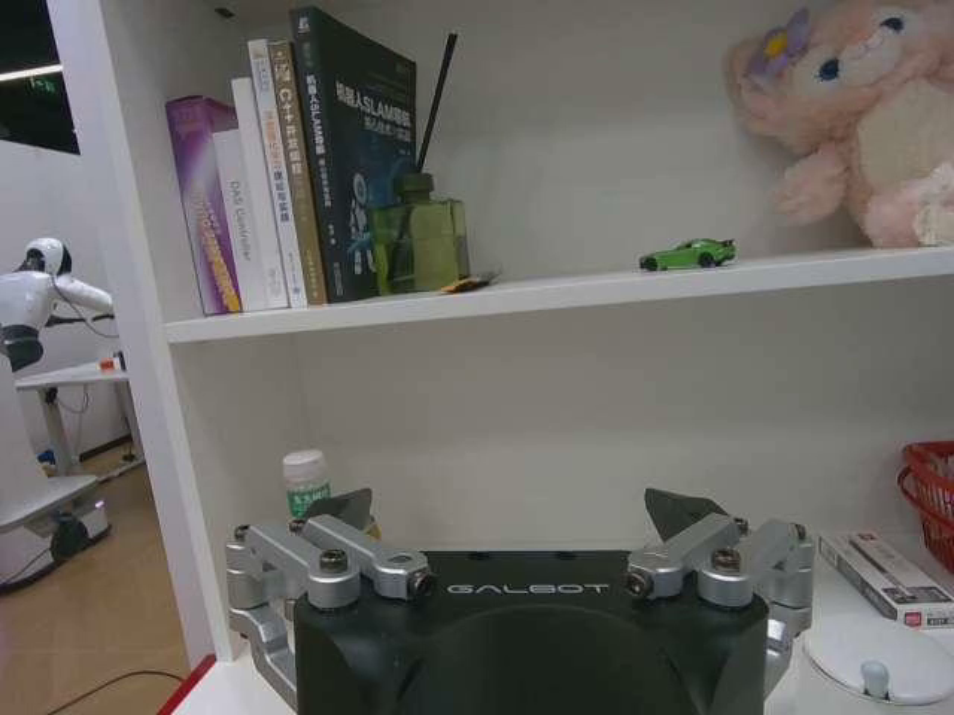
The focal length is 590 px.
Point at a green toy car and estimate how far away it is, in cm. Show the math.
Position in the image: (686, 253)
Edges: (639, 258), (735, 251)
Span in the image = √((735 - 639)² + (258 - 251)²) = 96 px
Physical span ≈ 8.0 cm
Depth = focal length · physical span / span in the image = 590 · 8.0 / 96 = 49.2 cm
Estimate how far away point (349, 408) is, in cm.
76.9
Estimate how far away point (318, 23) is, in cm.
50.6
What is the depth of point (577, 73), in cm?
64.8
